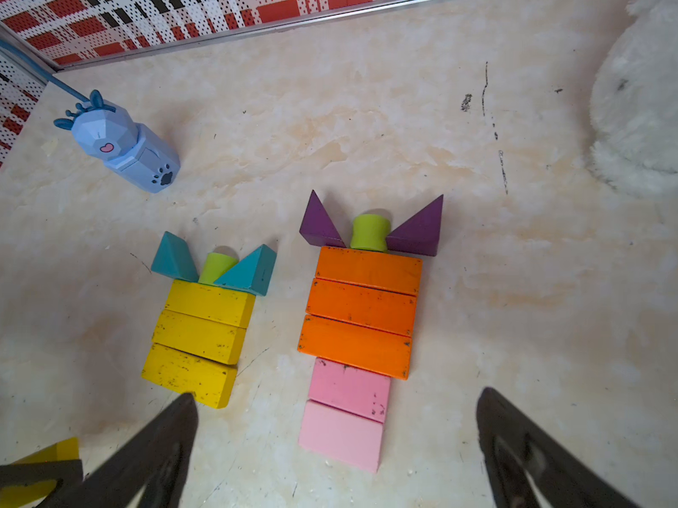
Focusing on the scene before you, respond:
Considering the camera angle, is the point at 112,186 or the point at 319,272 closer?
the point at 319,272

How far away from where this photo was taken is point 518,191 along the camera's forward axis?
24.9 centimetres

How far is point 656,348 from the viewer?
19.5 cm

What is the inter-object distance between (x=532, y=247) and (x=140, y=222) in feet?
1.36

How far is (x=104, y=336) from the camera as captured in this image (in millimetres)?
300

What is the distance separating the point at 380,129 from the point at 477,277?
0.17m

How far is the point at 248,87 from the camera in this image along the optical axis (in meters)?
0.38

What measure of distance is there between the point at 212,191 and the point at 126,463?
30.5 cm

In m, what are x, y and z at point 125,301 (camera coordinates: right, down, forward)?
(-0.237, 0.049, 0.309)

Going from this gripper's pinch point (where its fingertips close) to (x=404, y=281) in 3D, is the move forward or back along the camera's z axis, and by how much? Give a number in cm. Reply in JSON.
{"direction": "forward", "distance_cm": 13.5}

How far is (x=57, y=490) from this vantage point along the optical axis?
19.8cm

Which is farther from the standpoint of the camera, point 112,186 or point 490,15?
point 112,186

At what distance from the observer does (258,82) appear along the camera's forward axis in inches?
14.80

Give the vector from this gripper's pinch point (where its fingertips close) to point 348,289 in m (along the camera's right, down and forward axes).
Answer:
(0.010, -0.022, 0.144)

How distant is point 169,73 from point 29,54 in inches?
15.14

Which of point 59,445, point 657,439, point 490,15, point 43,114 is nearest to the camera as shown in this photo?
point 657,439

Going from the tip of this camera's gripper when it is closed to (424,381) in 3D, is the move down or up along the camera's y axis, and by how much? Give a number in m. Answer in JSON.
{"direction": "down", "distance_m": 0.040}

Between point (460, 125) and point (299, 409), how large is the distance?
286 millimetres

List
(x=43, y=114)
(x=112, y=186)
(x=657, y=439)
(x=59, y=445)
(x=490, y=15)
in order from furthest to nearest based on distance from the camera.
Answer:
(x=43, y=114)
(x=112, y=186)
(x=490, y=15)
(x=59, y=445)
(x=657, y=439)

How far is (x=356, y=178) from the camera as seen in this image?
0.29 m

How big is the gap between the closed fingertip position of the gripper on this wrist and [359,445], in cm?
13.1

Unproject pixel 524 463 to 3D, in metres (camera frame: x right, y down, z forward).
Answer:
(0.050, 0.052, 0.078)

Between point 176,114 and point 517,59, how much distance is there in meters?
0.42

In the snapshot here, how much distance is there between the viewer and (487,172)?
26.1 centimetres

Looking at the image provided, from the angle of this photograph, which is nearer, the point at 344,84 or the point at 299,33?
the point at 344,84

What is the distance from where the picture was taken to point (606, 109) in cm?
21.3

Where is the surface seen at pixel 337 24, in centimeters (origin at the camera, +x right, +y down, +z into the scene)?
(-0.2, -28.6, 37.8)
